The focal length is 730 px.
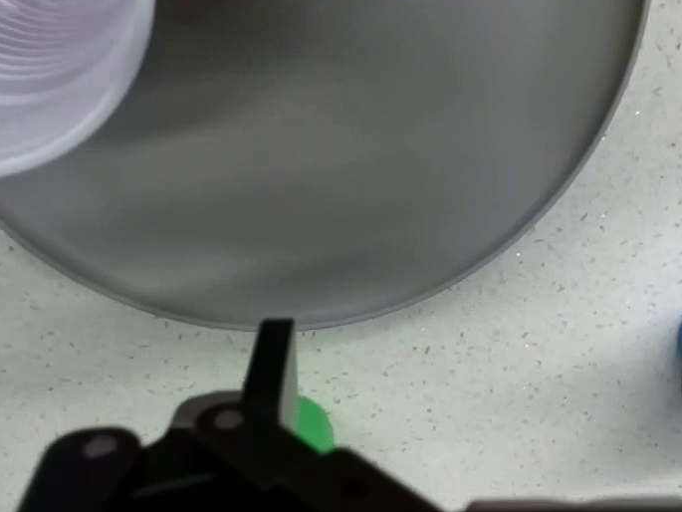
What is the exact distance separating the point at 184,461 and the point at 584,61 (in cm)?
22.7

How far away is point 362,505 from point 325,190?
0.725 feet

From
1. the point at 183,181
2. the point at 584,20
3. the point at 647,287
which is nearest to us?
the point at 584,20

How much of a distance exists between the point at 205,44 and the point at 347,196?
0.268 feet

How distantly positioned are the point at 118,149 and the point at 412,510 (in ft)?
0.76

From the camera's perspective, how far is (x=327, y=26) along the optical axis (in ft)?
0.88

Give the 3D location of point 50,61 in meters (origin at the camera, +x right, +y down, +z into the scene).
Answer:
(-0.080, -0.053, 0.201)

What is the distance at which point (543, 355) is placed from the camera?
1.182 feet

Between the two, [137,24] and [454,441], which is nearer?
[137,24]

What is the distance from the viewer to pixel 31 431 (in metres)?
0.36

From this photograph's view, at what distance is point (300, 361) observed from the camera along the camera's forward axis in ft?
1.15

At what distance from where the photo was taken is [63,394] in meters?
0.35

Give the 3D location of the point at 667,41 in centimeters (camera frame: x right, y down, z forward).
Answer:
(12.8, -8.4, 28.3)

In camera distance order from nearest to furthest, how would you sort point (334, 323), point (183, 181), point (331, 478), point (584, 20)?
1. point (331, 478)
2. point (584, 20)
3. point (183, 181)
4. point (334, 323)

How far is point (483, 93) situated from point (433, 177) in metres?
0.04

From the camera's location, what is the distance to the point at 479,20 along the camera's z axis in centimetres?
26.9

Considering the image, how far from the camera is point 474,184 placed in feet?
0.98

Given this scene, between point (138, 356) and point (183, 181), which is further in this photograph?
point (138, 356)

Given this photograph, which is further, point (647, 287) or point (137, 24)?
point (647, 287)

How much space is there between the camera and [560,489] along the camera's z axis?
0.41m

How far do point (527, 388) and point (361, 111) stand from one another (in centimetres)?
17.6

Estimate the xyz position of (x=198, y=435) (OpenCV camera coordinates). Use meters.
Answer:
(-0.021, 0.027, 0.110)

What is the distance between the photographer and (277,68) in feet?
0.90
